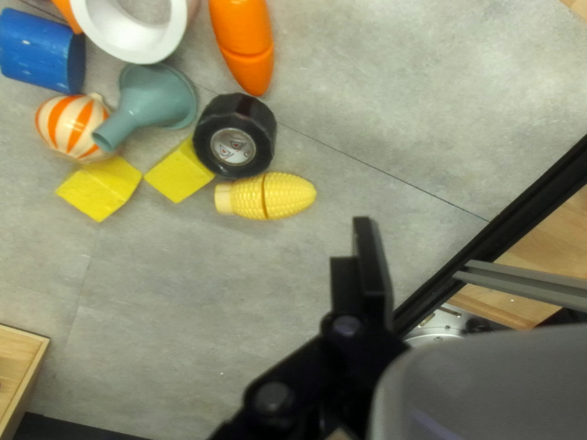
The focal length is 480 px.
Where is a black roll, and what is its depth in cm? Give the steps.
Pixel: (236, 125)
Opposite edges: (224, 176), (247, 95)
Size in the image = √((247 - 224)² + (176 - 95)²) = 84 px
Actual size ≈ 6.2 cm
Depth = focal length × actual size / size in the image = 480 × 6.2 / 84 = 35.4 cm
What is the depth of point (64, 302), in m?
0.529
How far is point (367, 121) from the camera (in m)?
0.356
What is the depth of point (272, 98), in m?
0.345
